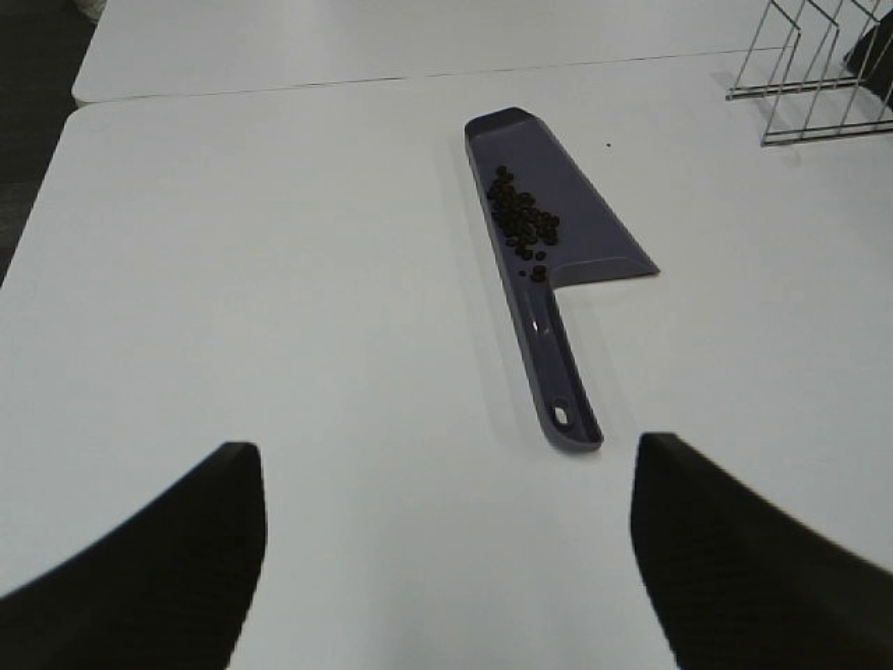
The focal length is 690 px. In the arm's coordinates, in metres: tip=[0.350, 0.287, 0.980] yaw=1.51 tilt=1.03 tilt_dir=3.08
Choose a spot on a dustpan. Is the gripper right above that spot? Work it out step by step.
Dustpan: pixel (586, 239)
Spot straight below the gripper: below the picture
Offset right in the picture ≈ 0.117 m
Offset up in the picture ≈ 0.320 m
Picture right, in the arm's axes = (cos(yaw), sin(yaw)) = (cos(1.51), sin(1.51)) = (0.061, 0.998)
Picture up, in the arm's axes = (-sin(yaw), cos(yaw)) = (-0.998, 0.061)
Move = offset right · picture right + offset up · picture up = 0.117 · (0.061, 0.998) + 0.320 · (-0.998, 0.061) = (-0.312, 0.136) m
New position = tip + move = (0.350, 0.287) + (-0.312, 0.136) = (0.038, 0.423) m
Distance to move = √((-0.312)² + 0.136²) = 0.340 m
Lined up (within 0.02 m)? 0.340 ≥ 0.02, so no
